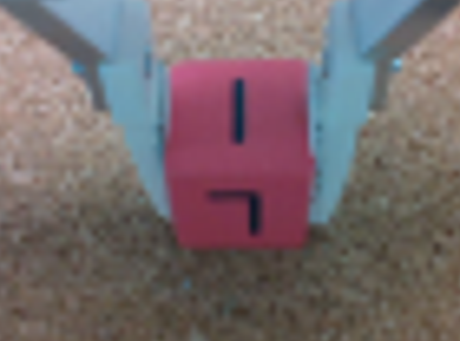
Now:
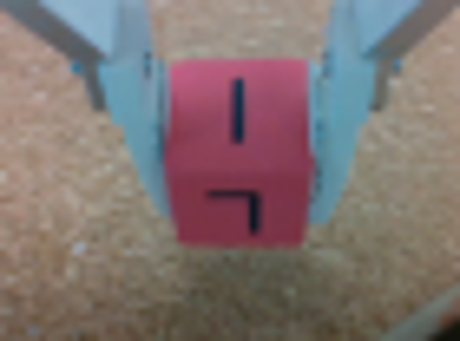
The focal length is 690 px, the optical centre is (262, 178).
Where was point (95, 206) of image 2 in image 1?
hidden
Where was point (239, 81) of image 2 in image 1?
moved
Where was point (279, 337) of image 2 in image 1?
out of view
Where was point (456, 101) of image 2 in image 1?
out of view
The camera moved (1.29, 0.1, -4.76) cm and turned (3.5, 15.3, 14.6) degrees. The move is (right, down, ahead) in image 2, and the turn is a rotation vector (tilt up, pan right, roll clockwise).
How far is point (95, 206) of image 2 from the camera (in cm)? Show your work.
Same point in image 1: hidden, so can't triangulate
Depth by eye ≈ 24.2 cm
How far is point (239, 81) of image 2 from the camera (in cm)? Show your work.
Same point in image 1: it moved, so can't triangulate
Depth by eye ≈ 17.2 cm
